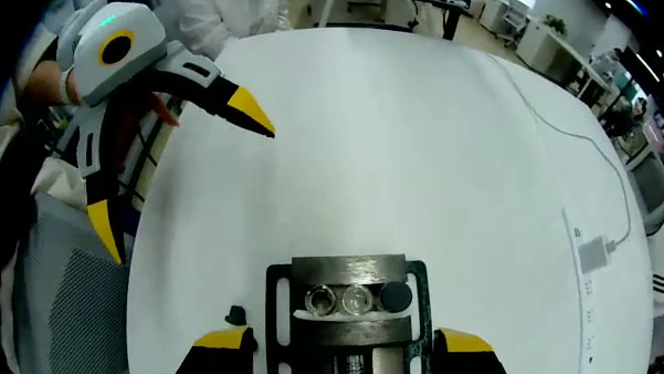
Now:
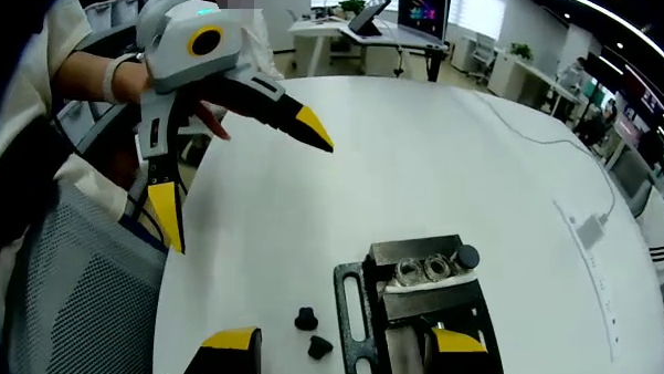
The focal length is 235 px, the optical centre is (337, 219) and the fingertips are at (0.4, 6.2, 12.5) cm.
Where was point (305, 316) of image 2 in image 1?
[235, 314]
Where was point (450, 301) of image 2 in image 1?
[369, 337]
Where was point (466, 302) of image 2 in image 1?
[389, 340]
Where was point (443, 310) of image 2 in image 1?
[361, 345]
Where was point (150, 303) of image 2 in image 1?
[124, 280]
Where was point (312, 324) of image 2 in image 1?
[241, 323]
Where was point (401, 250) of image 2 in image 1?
[323, 271]
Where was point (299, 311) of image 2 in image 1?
[231, 309]
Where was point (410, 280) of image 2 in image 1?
[322, 309]
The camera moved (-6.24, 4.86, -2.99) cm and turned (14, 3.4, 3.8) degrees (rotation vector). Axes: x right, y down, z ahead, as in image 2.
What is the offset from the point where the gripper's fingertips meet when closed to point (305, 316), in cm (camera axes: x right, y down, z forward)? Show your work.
Match in image 1: (235, 314)
Lens distortion: too large to triangulate
Depth by eye ~ 17.1 cm
Right of the camera ~ -2.4 cm
Down from the camera ~ 7.5 cm
Offset = (right, down, depth) - fingertips = (-2.4, 7.5, 17.1) - (0.4, 6.2, 12.5) = (-2.8, 1.3, 4.6) cm
Between the fingers? no
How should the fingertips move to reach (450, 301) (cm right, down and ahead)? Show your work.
Match in image 1: (369, 337)
Lens distortion: noticeable, but triangulation still works here
Without the rotation = (369, 337) rotated by (-14, -3.4, -3.8) degrees = (370, 417)
Parallax in y = 417 - 301 = 116 px
Pixels from centre = 417 - 219 = 198 px
Depth = (focal length * move down - pixels from centre * move ahead) / parallax = (235 * 4.86 - 198 * (-2.99)) / 116 = (1142.1 - (-592.02)) / 116 = 1734.12 / 116 = 14.9 cm
Right of the camera ~ 8.2 cm
Down from the camera ~ 6.0 cm
Offset = (right, down, depth) - fingertips = (8.2, 6.0, 14.9) - (0.4, 6.2, 12.5) = (7.8, -0.2, 2.4) cm
Between the fingers? no
